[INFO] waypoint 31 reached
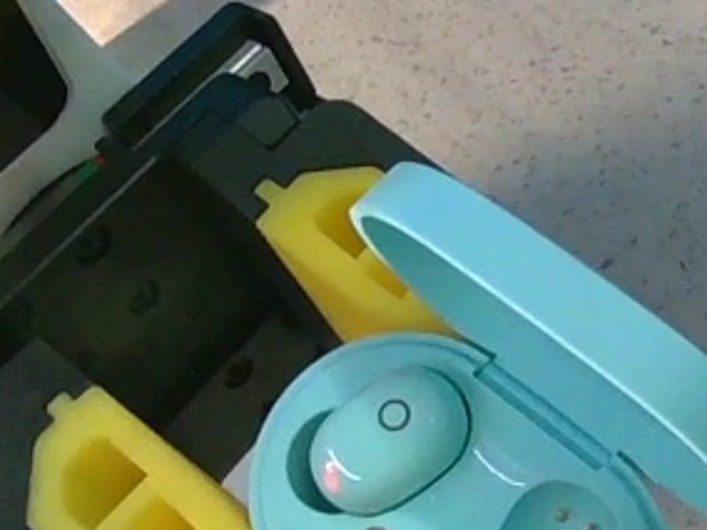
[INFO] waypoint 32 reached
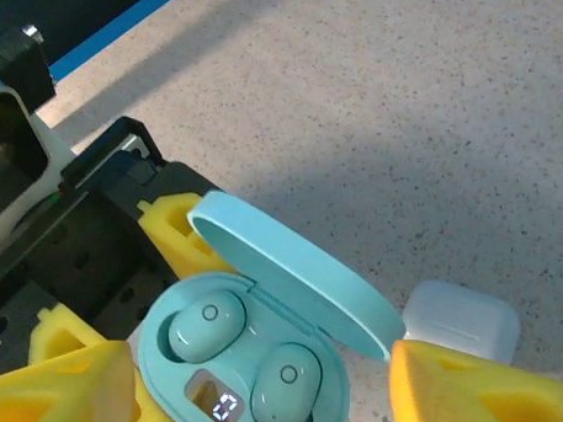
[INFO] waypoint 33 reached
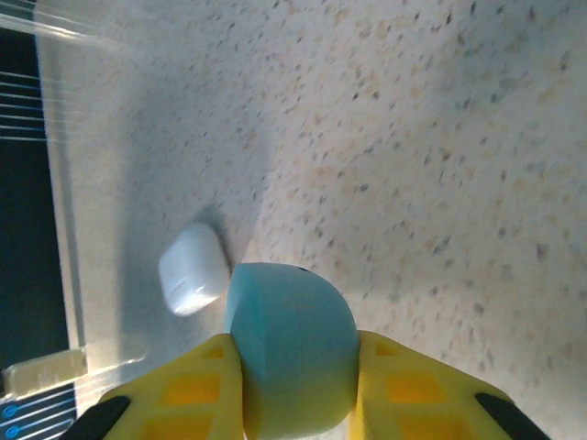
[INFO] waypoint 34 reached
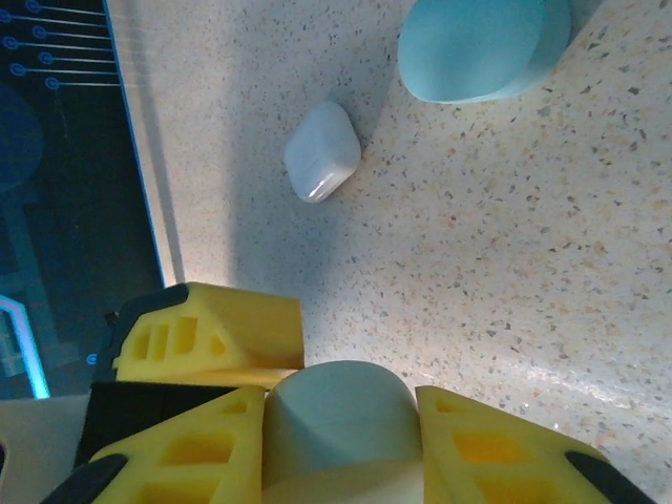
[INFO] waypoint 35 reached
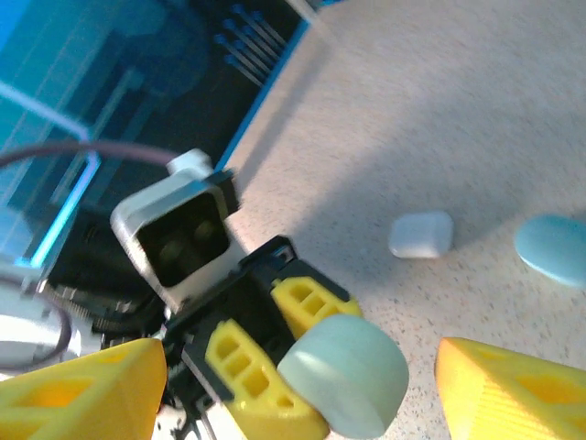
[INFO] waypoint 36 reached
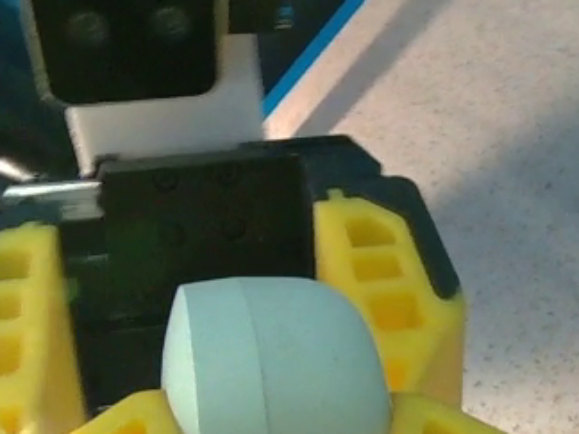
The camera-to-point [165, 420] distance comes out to 0.08 m.
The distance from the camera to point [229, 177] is 0.18 m.
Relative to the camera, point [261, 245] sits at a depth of 0.19 m.
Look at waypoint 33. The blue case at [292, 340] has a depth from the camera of 0.07 m.
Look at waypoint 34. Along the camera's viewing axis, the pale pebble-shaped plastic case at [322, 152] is 0.22 m out.
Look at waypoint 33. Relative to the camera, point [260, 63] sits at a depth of 0.16 m.
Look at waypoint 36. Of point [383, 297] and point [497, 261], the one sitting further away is point [497, 261].
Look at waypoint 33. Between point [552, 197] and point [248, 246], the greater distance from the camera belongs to point [248, 246].
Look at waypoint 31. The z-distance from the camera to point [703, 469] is 0.10 m.
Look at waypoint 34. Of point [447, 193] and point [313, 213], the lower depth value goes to point [447, 193].
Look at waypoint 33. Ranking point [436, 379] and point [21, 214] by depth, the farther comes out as point [21, 214].
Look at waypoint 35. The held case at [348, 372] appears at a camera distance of 0.11 m.
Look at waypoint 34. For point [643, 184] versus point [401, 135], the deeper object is point [401, 135].
